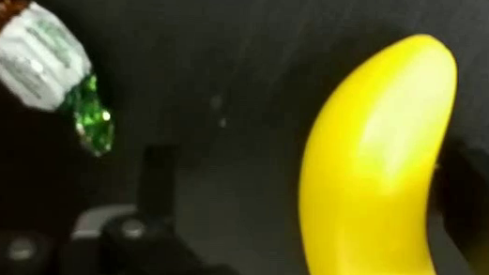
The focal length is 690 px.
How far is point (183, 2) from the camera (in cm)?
16.6
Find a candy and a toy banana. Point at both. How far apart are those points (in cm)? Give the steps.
Candy: pixel (35, 54), depth ≈ 15.8 cm
Toy banana: pixel (377, 134), depth ≈ 15.2 cm
Difference across the image ≈ 7.9 cm
Depth difference = 15.8 − 15.2 = 0.6 cm
Distance = √(difference across the image² + depth difference²) = √(7.9² + 0.6²) = 7.9 cm
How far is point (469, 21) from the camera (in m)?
0.159
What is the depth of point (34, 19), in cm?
16.0
